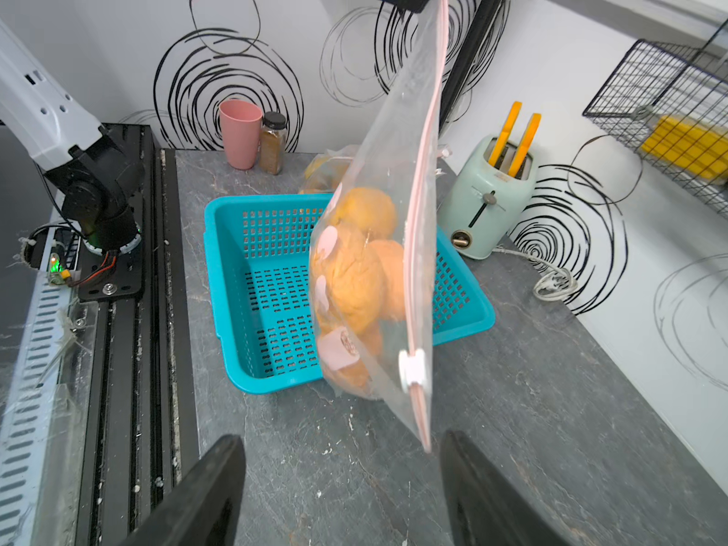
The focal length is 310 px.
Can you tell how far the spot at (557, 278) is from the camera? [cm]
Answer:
roughly 66.5 centimetres
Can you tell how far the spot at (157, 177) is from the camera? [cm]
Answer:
roughly 54.1 centimetres
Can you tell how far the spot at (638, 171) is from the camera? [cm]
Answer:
roughly 56.2 centimetres
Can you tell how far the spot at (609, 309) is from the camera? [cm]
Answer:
roughly 61.5 centimetres
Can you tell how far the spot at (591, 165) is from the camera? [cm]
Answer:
roughly 62.2 centimetres
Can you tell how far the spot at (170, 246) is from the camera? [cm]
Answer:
roughly 46.3 centimetres
